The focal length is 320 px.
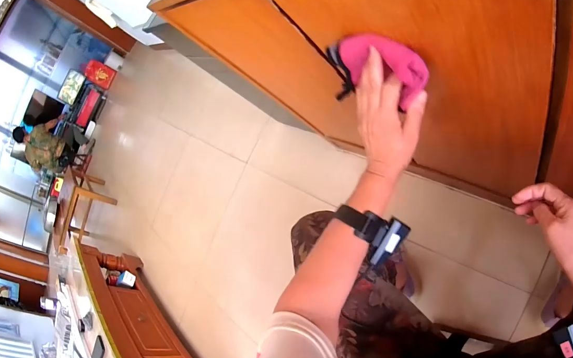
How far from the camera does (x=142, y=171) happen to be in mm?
2181

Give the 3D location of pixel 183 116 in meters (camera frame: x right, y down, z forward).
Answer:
(-0.666, -0.391, 1.963)

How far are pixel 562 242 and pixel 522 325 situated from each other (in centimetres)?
55.5

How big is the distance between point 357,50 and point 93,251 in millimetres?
1748

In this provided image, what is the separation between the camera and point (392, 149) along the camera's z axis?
1.226ft

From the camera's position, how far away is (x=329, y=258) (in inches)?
14.99

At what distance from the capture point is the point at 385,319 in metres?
0.48

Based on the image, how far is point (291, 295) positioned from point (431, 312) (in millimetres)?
597

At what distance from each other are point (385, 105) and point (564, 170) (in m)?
0.31

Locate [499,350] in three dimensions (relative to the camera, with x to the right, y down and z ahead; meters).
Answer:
(0.304, 0.262, 0.352)

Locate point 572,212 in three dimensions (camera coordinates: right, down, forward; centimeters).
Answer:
(31.1, 3.8, 24.9)

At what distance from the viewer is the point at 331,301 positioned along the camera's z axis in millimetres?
372

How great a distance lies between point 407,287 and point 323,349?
0.56 metres

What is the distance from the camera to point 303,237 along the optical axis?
0.54 m

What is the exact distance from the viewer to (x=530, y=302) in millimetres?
605

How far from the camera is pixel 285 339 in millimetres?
305

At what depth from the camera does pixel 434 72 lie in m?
0.34
